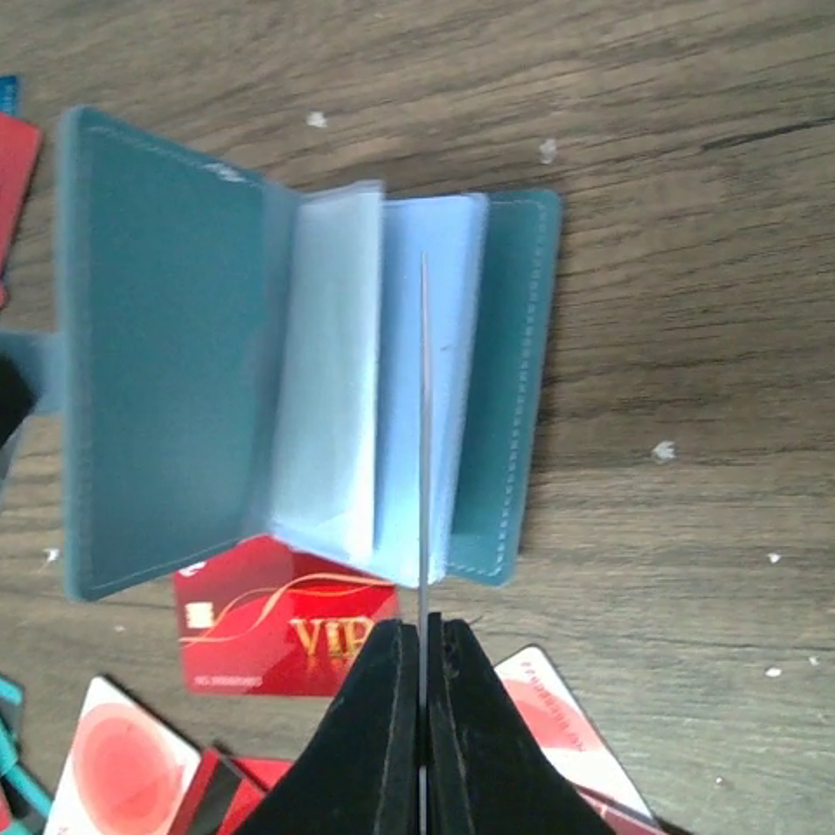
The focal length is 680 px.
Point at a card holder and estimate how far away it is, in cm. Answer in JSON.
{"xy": [228, 373], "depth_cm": 16.7}
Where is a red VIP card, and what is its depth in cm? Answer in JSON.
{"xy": [275, 618], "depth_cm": 21.9}
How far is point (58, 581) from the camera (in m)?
0.26
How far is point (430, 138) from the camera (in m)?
0.20
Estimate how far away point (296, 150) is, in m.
0.22
